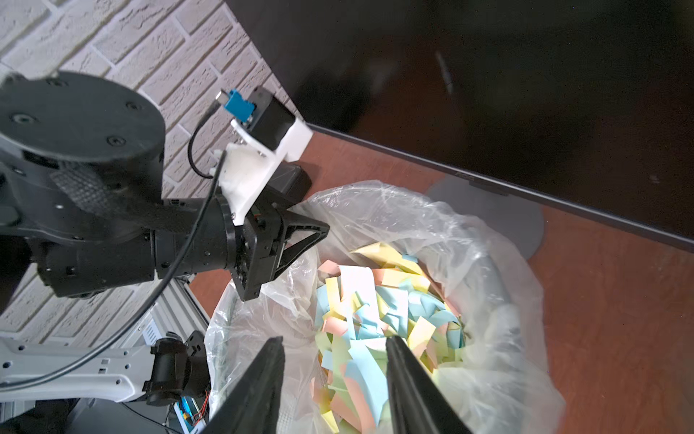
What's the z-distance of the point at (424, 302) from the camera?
28.5 centimetres
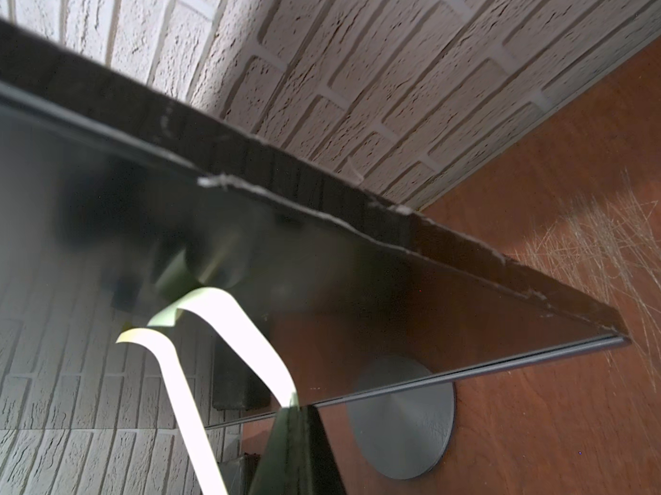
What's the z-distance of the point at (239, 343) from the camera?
9.9 centimetres
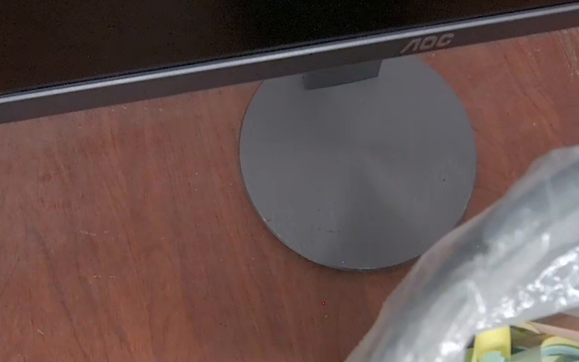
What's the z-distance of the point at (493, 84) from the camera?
38.7 centimetres
